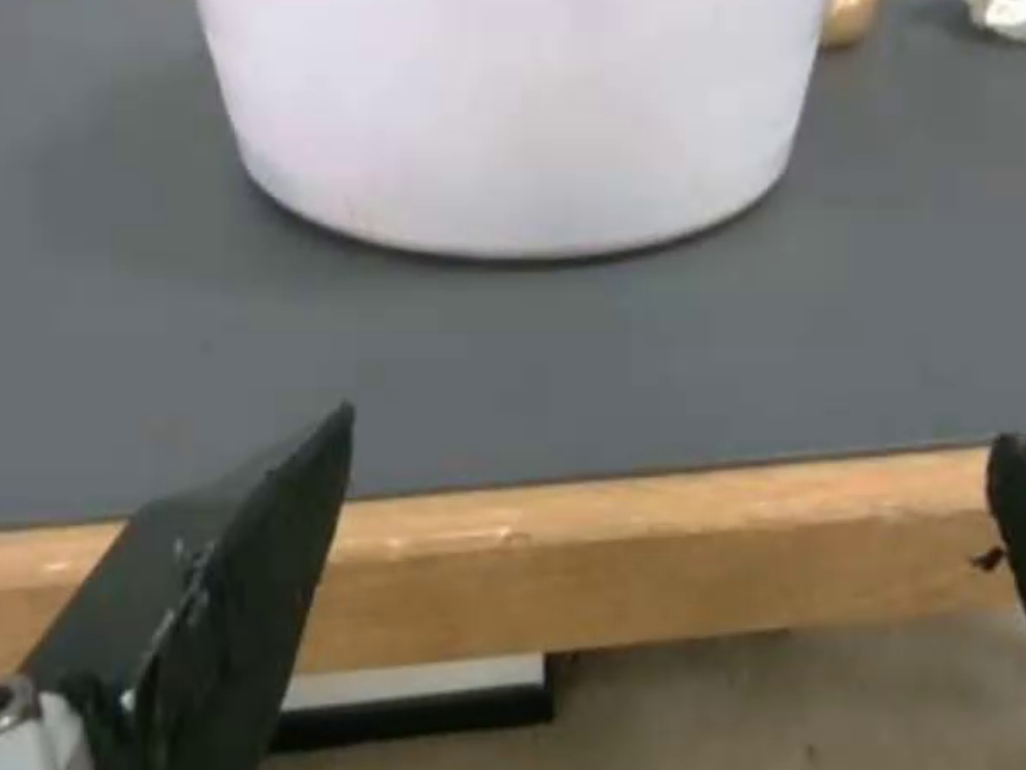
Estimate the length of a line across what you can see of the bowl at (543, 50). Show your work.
Real span ≈ 17.6 cm
Edge pixels: (211, 50), (816, 50)
Apparent span = 816 - 211 = 605 px
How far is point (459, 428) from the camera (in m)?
0.18
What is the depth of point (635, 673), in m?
1.18
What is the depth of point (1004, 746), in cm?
109.9
